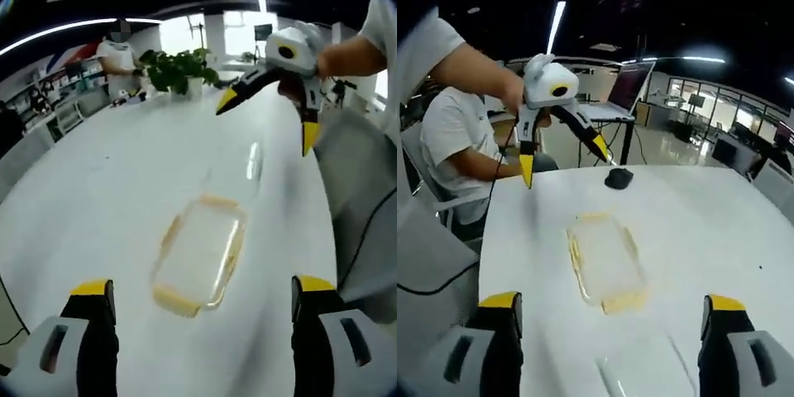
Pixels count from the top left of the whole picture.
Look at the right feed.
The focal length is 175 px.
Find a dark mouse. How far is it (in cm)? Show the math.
Location: (618, 176)
Edge pixels: (609, 173), (628, 185)
Size in pixels = √((628 - 609)² + (185 - 173)²) = 22 px
Real size ≈ 6.1 cm
Distance from the camera = focal length × real size / size in pixels = 175 × 6.1 / 22 = 48.5 cm
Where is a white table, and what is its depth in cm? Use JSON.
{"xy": [716, 231], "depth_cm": 39.2}
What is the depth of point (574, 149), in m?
2.480
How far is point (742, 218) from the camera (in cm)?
46.3
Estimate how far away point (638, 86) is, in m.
0.505
